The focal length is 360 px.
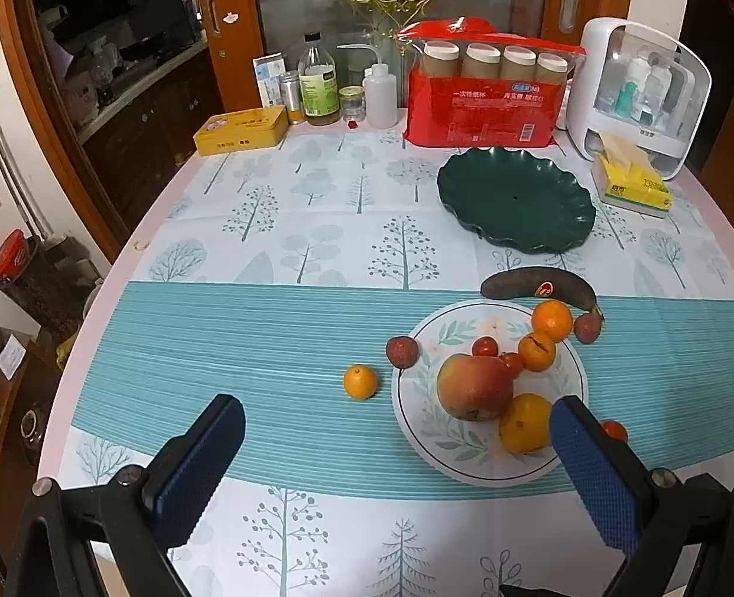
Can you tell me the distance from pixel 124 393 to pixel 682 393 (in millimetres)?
659

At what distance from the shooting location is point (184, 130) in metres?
1.611

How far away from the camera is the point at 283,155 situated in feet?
2.044

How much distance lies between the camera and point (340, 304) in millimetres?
410

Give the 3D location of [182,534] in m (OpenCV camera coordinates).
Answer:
(-0.047, 0.059, 0.068)

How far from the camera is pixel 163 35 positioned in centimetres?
138.5

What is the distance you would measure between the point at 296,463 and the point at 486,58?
0.595m

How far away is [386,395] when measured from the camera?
1.118ft

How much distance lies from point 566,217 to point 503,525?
1.377ft

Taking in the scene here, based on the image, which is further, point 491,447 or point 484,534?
point 491,447

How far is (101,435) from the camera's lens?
1.050 ft

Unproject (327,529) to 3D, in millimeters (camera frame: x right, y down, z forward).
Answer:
(-37, 198, 266)

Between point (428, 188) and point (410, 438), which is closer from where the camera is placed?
point (410, 438)

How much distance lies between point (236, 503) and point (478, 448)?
9.06 inches

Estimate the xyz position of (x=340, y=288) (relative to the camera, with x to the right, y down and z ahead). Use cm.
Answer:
(-3.1, -1.2, 42.4)

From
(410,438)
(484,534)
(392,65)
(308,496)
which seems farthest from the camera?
(392,65)

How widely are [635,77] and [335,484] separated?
2.712ft

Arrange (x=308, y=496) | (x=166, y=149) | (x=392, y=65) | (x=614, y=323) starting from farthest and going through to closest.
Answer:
(x=166, y=149) > (x=392, y=65) > (x=614, y=323) > (x=308, y=496)

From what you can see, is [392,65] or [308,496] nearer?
[308,496]

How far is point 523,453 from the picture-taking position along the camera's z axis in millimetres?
274

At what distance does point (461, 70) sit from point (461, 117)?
0.283 ft

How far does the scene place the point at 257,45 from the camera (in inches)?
24.74

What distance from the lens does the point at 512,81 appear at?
47.9 centimetres
